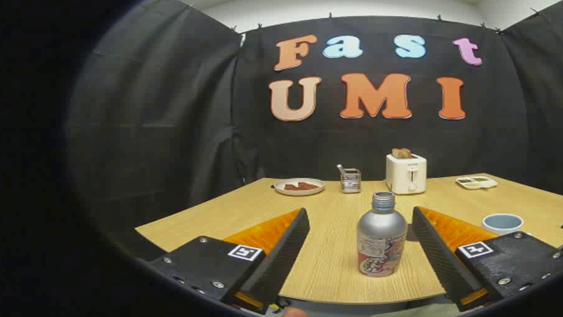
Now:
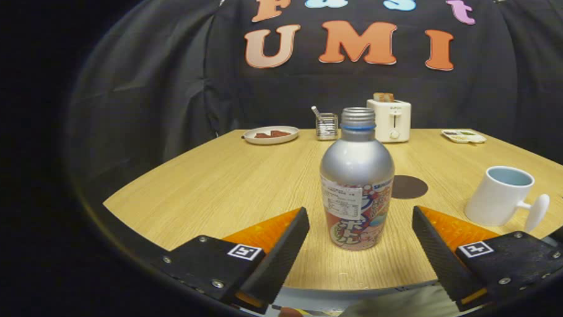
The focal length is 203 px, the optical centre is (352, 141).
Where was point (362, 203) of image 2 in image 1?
[385, 247]
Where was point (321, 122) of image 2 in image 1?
[345, 178]
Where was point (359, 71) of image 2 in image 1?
[378, 126]
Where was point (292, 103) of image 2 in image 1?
[315, 156]
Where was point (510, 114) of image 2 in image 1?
[520, 152]
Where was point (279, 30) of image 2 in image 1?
[301, 82]
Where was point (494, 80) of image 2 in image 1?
[503, 122]
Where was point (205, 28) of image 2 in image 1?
[230, 71]
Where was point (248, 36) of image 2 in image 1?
[272, 86]
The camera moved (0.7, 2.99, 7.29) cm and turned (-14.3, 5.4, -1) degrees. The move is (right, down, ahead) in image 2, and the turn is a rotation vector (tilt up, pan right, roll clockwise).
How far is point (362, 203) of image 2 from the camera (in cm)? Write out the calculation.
Same point in image 1: (385, 247)
Lens distortion: too large to triangulate
Estimated depth ≈ 15.8 cm
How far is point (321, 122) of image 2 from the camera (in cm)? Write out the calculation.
Same point in image 1: (345, 178)
Lens distortion: too large to triangulate
Estimated depth ≈ 64.8 cm
